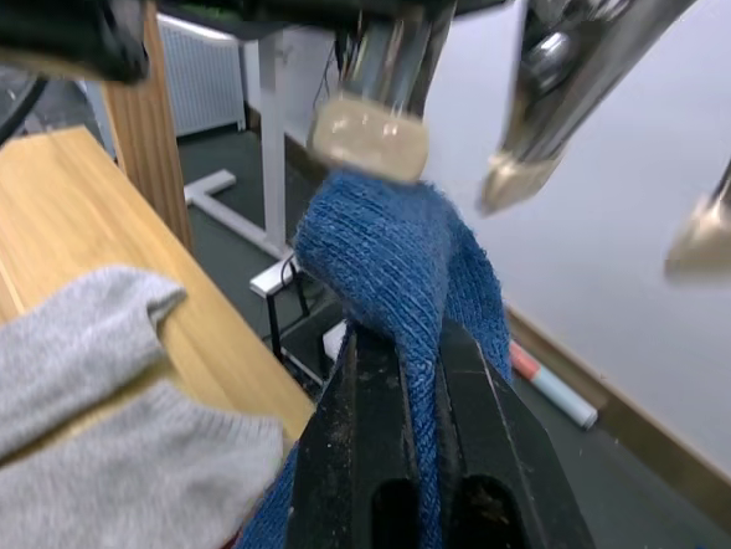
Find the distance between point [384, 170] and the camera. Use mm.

Around 98 mm.

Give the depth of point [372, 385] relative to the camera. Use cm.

Roughly 6.9 cm from the viewpoint.

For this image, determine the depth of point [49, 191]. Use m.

The depth is 0.369 m.

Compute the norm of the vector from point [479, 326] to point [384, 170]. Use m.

Roughly 0.039 m in a straight line.

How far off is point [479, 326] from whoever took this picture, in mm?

Approximately 105 mm.

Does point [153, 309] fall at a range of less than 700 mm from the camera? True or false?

true

